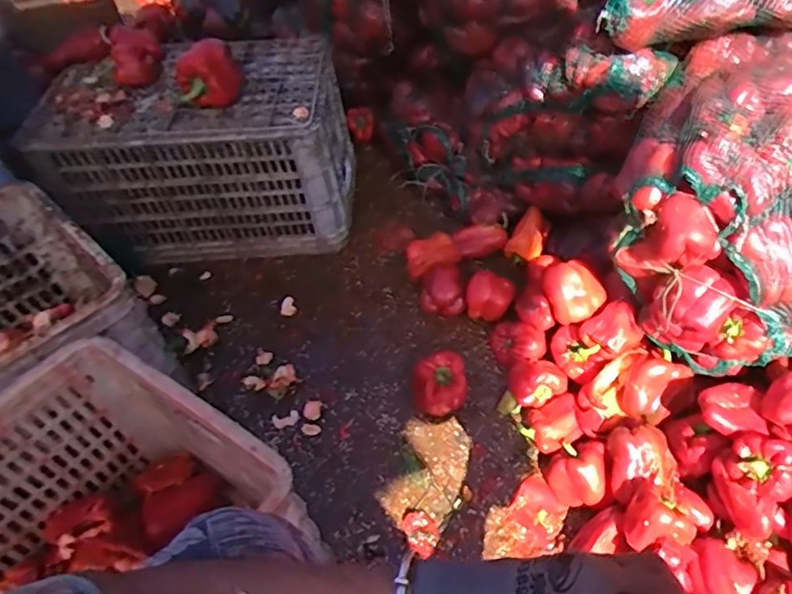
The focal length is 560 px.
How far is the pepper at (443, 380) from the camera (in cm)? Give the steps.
Edges: (441, 350), (441, 418)
Real size: about 11.3 cm
Size in the image = 418 - 350 = 68 px
Distance from the camera = focal length * real size / size in the image = 560 * 11.3 / 68 = 93.1 cm
